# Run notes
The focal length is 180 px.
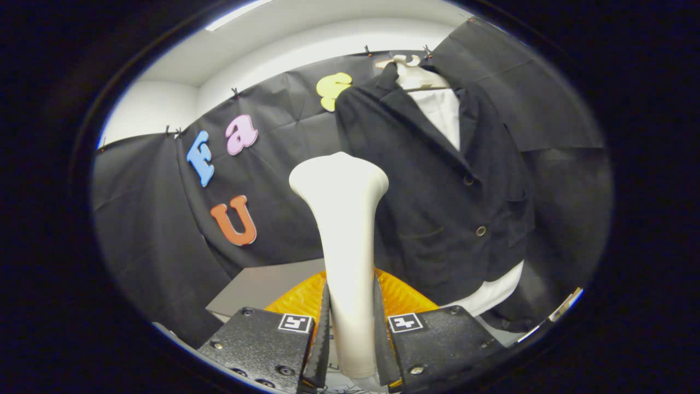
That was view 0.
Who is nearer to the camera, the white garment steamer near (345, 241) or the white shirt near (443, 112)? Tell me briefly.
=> That's the white garment steamer.
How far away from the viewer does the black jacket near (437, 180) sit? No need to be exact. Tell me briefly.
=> I'd say 30 cm.
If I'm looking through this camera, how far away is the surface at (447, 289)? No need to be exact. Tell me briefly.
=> It's 33 cm away.
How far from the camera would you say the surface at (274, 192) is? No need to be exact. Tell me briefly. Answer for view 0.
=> 77 cm.
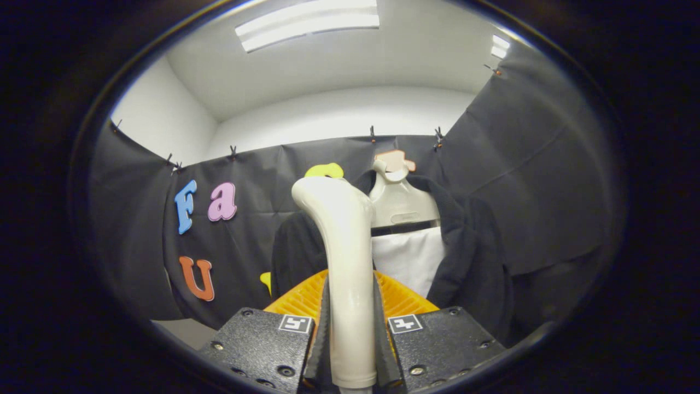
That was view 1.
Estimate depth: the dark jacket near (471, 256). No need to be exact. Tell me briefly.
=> Roughly 20 cm.
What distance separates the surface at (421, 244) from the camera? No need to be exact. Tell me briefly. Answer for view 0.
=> Close to 33 cm.
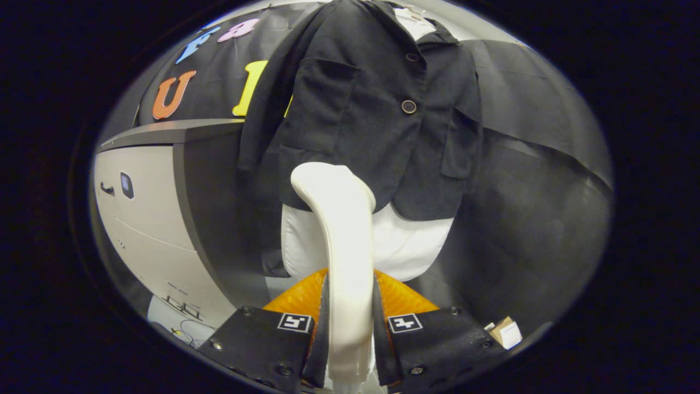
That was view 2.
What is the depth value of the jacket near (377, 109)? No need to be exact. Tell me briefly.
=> Its depth is about 22 cm.
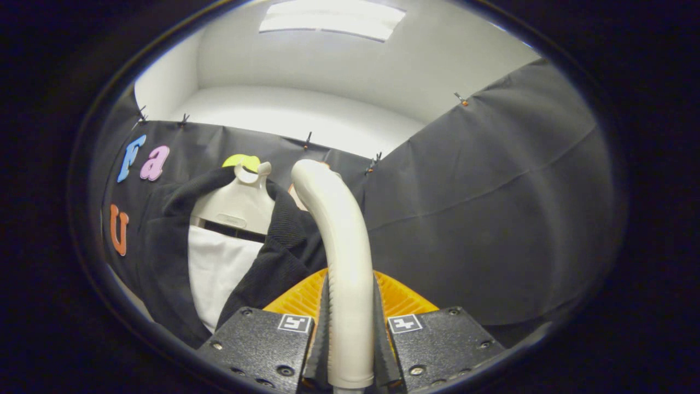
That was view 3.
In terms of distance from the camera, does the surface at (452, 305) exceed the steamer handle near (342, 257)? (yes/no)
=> Yes.
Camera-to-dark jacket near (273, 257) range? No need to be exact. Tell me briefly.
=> Its depth is about 19 cm.
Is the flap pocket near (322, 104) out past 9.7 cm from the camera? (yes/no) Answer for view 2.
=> Yes.
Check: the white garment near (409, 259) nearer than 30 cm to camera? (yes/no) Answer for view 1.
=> Yes.
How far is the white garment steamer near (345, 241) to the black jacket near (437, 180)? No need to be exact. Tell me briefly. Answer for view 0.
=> 26 cm or so.
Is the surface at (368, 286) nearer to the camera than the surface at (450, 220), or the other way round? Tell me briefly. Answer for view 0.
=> The closer one is the surface at (368, 286).
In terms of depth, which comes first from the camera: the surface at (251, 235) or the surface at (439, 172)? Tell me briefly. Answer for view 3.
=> The surface at (251, 235) is nearer the lens.
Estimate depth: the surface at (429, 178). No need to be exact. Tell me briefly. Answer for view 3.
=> It's 53 cm away.
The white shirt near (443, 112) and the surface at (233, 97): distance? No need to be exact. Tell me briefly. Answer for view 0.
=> The distance is about 107 cm.
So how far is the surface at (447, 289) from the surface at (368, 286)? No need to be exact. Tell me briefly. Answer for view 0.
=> Around 36 cm.
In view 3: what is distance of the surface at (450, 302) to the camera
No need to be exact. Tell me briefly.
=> Its depth is about 31 cm.
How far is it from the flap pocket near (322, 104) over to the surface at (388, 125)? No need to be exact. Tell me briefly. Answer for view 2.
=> Around 10 cm, point to point.
